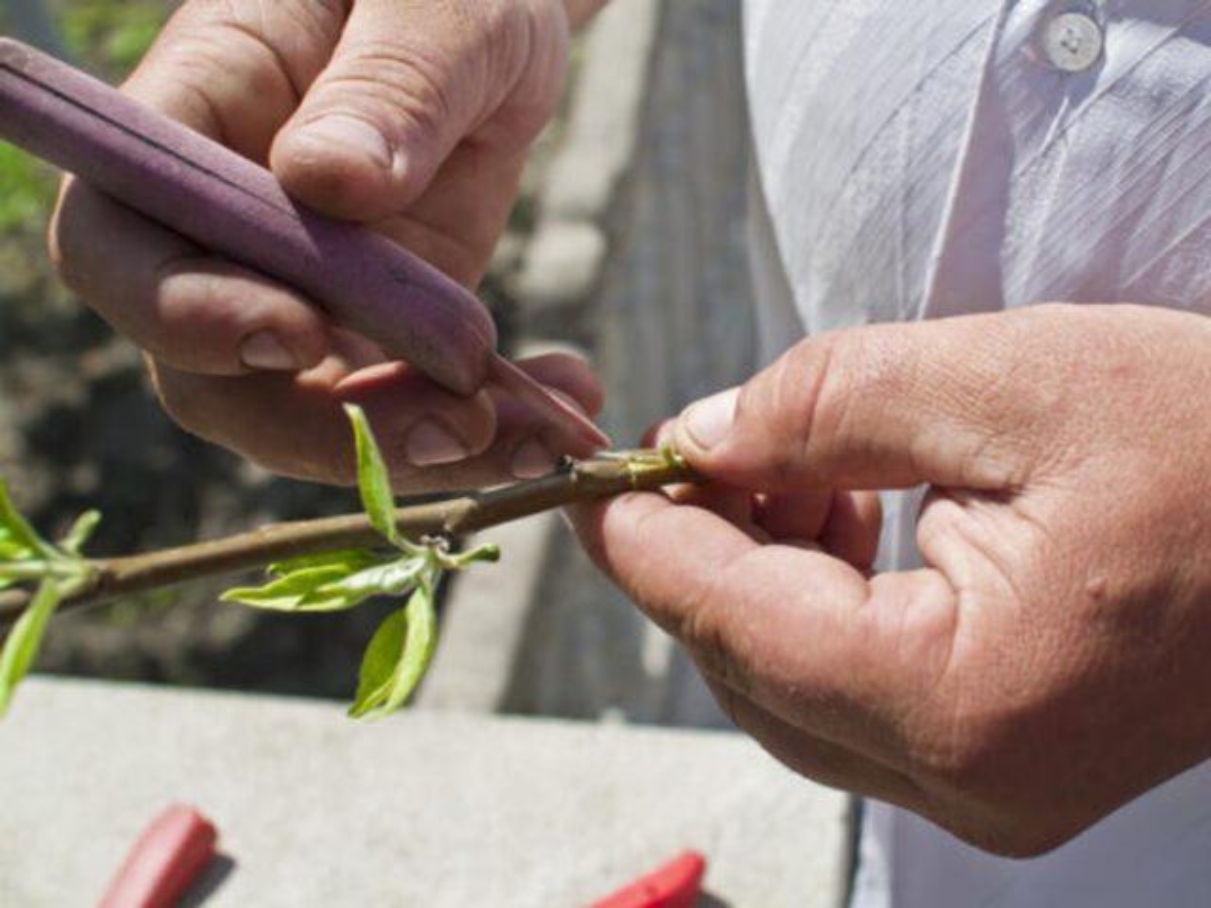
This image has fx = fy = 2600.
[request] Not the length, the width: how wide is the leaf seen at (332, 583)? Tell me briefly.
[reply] Probably around 0.9 centimetres.
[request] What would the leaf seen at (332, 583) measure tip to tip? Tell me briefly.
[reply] It comes to about 3.5 centimetres.
